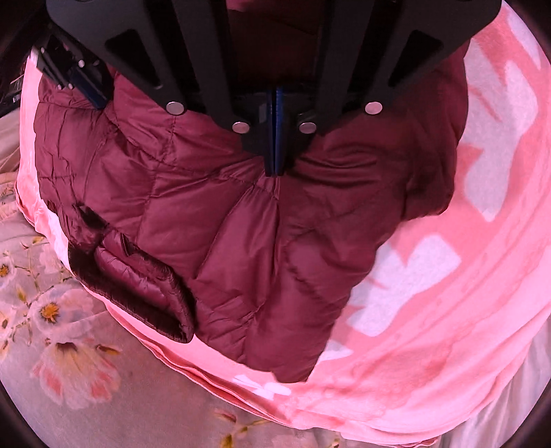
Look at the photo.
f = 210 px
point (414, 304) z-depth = 144 mm
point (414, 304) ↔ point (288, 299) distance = 114 mm
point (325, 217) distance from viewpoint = 107 mm
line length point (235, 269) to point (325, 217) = 76 mm
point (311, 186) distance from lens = 104 mm
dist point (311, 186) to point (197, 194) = 71 mm
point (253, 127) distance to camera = 78 mm
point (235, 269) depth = 146 mm
